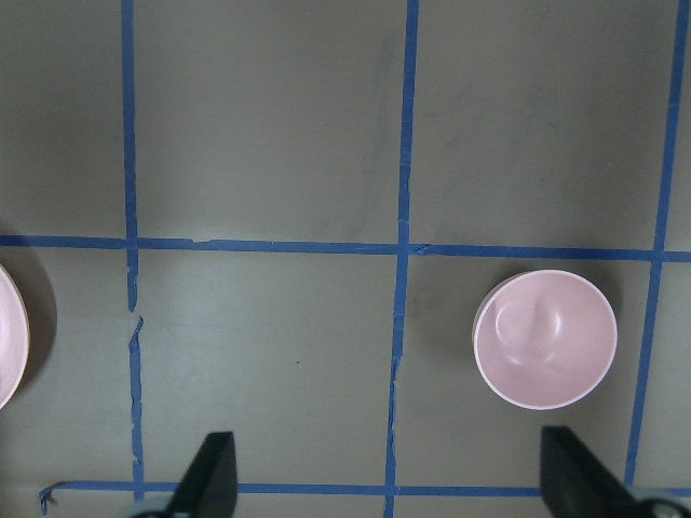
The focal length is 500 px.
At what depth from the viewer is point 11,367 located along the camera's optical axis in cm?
44.5

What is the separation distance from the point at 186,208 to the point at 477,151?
0.263 metres

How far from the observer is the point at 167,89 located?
1.411ft

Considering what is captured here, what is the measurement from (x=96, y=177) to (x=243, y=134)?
5.31 inches

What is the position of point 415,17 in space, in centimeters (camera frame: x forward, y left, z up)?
(42.6, -5.8, 20.7)

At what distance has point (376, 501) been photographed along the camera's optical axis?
19.35 inches

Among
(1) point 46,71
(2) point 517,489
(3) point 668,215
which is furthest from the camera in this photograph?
(2) point 517,489

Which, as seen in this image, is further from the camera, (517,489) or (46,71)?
(517,489)

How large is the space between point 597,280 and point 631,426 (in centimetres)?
15.3

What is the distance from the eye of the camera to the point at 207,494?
0.117 metres

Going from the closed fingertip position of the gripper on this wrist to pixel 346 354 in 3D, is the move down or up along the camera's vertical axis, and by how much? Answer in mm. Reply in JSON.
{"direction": "down", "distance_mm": 30}

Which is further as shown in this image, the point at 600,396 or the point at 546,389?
the point at 600,396

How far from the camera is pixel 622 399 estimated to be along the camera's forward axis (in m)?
0.483

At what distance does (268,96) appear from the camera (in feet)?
1.420

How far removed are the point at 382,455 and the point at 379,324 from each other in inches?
5.18

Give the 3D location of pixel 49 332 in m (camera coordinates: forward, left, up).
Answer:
(0.459, 0.274, -0.066)

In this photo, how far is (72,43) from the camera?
42.3 centimetres

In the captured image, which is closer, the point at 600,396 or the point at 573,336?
the point at 573,336

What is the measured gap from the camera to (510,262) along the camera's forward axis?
0.461m

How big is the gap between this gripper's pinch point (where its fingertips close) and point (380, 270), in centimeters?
30.2

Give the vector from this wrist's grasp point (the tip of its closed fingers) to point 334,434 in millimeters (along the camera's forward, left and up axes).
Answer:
(320, 24, -109)

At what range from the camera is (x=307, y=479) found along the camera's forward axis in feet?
1.597

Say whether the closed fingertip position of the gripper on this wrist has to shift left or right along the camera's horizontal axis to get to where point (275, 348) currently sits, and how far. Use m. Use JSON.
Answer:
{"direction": "left", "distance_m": 0.078}

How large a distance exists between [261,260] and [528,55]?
0.294 m

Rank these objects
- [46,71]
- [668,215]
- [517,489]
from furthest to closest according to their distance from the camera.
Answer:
[517,489], [668,215], [46,71]

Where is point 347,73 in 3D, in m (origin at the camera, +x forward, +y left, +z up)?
(0.431, 0.000, 0.161)

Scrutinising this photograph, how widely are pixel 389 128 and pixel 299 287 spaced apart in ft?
0.533
